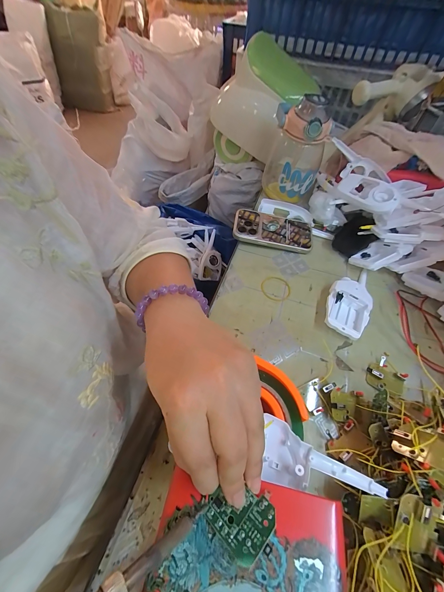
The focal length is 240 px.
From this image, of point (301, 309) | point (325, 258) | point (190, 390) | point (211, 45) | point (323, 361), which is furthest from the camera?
point (211, 45)

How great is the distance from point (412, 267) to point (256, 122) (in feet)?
1.731

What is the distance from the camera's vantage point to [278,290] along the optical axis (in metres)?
0.389

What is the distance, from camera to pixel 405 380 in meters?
0.306

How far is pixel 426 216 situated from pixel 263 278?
279 mm

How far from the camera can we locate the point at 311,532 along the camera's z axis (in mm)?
154

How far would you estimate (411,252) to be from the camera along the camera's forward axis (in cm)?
41.1

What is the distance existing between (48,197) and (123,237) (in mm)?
82

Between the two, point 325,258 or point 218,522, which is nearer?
point 218,522

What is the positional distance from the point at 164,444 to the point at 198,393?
0.163 meters

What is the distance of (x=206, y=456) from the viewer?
13.5 cm

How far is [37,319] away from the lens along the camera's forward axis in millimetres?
174

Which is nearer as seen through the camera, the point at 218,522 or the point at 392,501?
the point at 218,522

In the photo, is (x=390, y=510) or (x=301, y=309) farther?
(x=301, y=309)

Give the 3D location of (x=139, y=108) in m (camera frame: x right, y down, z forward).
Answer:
(-0.345, -0.788, 1.007)

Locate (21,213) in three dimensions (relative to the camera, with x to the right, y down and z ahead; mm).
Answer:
(-140, -58, 168)

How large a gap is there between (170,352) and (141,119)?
1191mm

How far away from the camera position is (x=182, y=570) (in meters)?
0.140

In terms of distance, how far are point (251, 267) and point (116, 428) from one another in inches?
11.75

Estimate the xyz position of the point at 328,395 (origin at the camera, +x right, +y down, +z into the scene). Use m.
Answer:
(0.126, 0.118, 0.284)

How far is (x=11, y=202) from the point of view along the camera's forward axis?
0.161m

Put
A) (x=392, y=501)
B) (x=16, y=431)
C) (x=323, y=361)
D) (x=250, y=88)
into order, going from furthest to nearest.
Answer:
1. (x=250, y=88)
2. (x=323, y=361)
3. (x=392, y=501)
4. (x=16, y=431)

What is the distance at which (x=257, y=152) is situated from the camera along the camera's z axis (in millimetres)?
701
